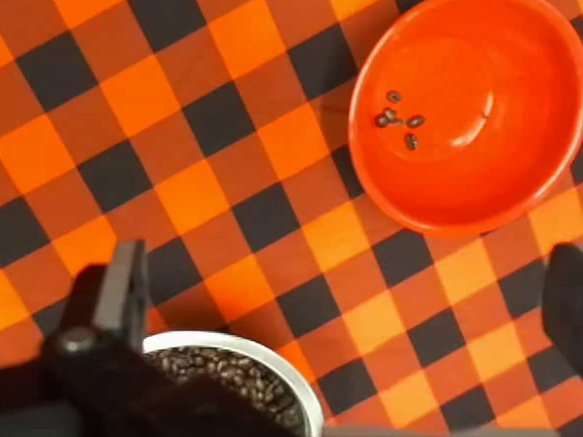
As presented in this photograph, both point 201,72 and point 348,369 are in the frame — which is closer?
point 201,72

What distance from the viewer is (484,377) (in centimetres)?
64.3

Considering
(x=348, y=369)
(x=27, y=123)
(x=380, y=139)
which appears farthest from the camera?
(x=348, y=369)

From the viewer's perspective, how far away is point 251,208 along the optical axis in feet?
1.725

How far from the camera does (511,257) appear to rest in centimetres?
60.1

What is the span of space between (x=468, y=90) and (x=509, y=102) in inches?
1.24

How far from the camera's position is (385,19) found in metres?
0.502

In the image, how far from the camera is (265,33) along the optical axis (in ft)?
1.585

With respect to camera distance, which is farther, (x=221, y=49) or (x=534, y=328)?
(x=534, y=328)

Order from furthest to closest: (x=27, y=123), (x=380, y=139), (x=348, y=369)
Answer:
(x=348, y=369) > (x=380, y=139) > (x=27, y=123)

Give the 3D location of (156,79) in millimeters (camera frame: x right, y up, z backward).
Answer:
(-90, 93, -475)

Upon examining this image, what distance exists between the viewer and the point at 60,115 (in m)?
0.467

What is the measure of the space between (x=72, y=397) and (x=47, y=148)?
0.399m

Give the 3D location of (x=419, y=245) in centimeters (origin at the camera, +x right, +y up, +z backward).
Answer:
(9.7, -2.0, -57.5)

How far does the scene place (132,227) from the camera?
0.507 metres

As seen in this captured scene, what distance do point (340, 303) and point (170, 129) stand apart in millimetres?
195

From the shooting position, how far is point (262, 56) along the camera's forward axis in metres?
0.489

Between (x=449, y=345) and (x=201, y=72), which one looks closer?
(x=201, y=72)

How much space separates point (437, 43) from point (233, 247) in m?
0.203

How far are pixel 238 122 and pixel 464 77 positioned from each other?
164 millimetres

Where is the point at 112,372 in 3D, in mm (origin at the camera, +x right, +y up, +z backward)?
(-27, -23, -106)

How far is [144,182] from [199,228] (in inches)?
2.10

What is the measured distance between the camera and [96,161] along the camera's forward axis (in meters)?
0.483
